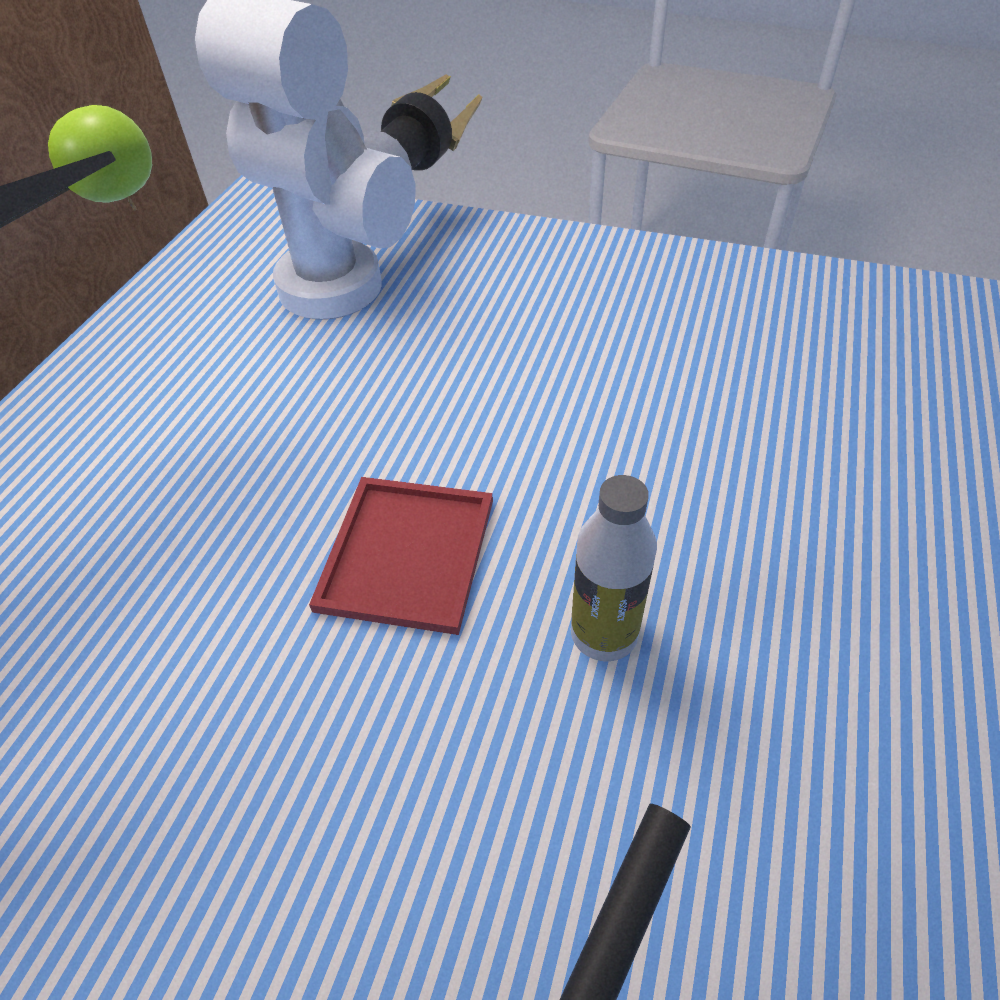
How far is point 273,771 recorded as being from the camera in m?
0.536

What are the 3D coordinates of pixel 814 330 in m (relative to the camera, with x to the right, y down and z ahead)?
(0.340, -0.183, 0.829)

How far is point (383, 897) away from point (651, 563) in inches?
10.68

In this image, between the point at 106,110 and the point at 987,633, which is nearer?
the point at 106,110

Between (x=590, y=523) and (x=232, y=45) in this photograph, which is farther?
(x=232, y=45)

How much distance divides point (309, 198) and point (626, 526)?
512mm

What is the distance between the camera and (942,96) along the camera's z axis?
2652mm

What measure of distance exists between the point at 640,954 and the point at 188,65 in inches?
138.56

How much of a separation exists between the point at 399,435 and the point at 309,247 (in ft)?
0.807

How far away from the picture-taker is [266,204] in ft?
3.404

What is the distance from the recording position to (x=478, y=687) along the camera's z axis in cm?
57.2

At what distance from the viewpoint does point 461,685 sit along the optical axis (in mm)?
574

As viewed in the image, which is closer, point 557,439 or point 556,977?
point 556,977

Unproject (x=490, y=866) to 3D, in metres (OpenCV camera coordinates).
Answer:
(-0.006, 0.235, 0.492)

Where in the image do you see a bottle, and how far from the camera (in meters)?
(613, 571), 0.494 meters

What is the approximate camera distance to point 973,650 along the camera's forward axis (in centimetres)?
57.9

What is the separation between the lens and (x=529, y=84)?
282.4 cm

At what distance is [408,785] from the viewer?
52.7 cm
